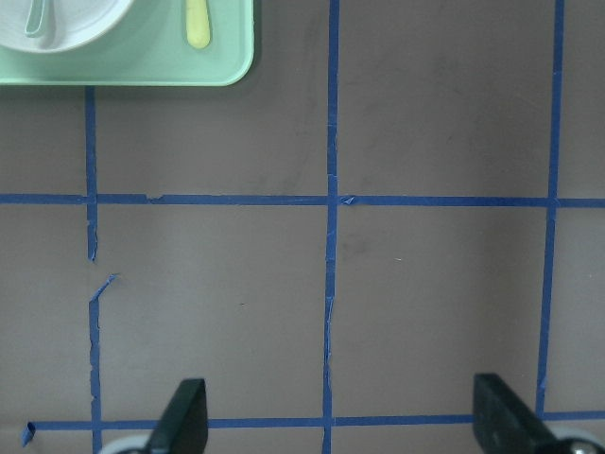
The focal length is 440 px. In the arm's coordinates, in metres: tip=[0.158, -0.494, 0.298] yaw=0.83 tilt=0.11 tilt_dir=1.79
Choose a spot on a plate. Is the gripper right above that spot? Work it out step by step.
Plate: pixel (77, 21)
Where the gripper would land: (300, 279)
Offset right in the picture: about -0.213 m
Offset up in the picture: about 0.262 m
Picture right, in the arm's axes = (cos(yaw), sin(yaw)) = (cos(0.83), sin(0.83)) = (0.675, 0.738)
Picture up, in the arm's axes = (-sin(yaw), cos(yaw)) = (-0.738, 0.675)
Move = offset right * picture right + offset up * picture up = -0.213 * (0.675, 0.738) + 0.262 * (-0.738, 0.675) = (-0.337, 0.020) m
New position = tip + move = (0.158, -0.494) + (-0.337, 0.020) = (-0.179, -0.474) m
Length of the move = sqrt((-0.337)^2 + 0.020^2) = 0.338 m
Lined up (within 0.02 m)? 0.338 >= 0.02, so no
